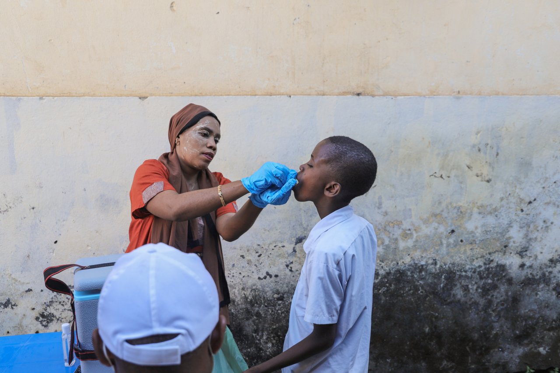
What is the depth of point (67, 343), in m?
1.72
